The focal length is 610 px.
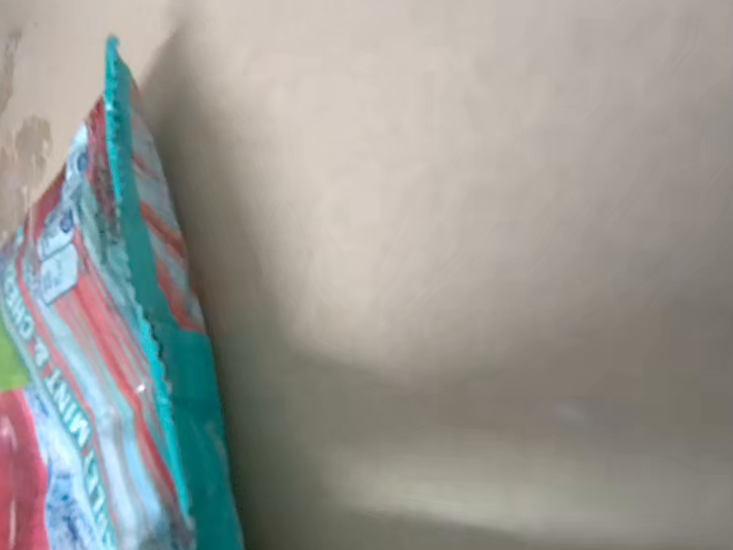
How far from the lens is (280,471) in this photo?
101 millimetres

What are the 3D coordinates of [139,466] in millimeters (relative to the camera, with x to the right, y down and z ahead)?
(-32, 26, 82)

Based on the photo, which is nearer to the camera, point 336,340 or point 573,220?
point 573,220

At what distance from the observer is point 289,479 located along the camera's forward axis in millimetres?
100

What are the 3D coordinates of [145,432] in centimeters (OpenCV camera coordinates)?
(-3.2, 2.1, 8.3)

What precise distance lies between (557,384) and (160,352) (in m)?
0.05

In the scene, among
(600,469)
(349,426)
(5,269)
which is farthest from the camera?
(5,269)

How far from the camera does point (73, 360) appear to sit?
94 mm

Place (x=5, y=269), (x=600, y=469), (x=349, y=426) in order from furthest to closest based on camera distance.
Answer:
(x=5, y=269) > (x=349, y=426) > (x=600, y=469)

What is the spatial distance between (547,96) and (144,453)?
0.216ft

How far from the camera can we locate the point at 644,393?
0.226 feet

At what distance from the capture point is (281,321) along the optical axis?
4.01 inches

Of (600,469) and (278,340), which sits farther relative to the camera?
(278,340)

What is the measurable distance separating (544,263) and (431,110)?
0.078ft

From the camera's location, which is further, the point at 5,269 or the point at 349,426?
the point at 5,269

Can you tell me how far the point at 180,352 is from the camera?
0.291 ft

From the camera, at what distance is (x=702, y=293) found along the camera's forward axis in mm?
66

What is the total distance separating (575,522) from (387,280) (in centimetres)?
3.4

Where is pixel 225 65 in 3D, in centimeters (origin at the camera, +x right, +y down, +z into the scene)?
(-2.7, -3.8, 11.5)

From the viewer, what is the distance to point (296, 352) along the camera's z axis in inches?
3.93

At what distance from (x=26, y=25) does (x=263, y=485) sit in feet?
0.60

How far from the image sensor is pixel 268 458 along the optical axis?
0.339 ft

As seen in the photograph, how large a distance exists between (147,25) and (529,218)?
0.10 metres
